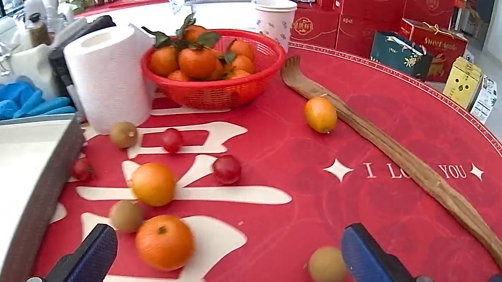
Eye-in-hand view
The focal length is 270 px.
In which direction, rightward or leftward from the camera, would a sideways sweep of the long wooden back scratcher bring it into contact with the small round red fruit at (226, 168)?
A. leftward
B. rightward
A
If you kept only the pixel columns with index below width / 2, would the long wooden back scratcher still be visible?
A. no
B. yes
A
